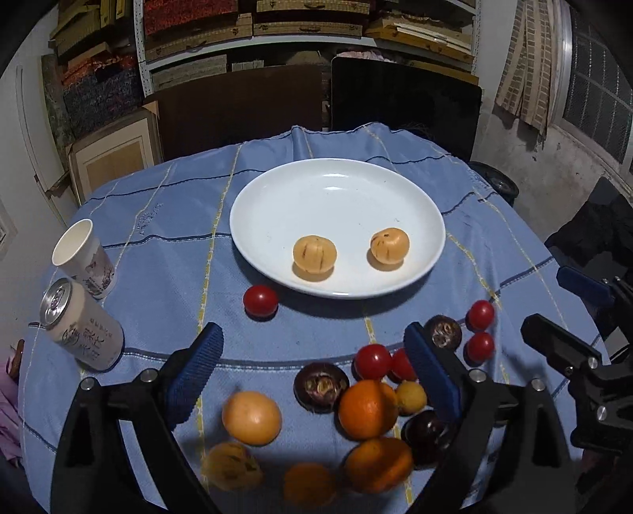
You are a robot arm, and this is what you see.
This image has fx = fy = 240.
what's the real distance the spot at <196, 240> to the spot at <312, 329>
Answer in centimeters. 19.0
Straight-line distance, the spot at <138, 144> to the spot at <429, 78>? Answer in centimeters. 153.1
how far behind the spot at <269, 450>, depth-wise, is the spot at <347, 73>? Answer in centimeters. 74.2
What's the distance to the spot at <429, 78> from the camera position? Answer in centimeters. 90.8
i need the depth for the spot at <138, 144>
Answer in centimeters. 87.0
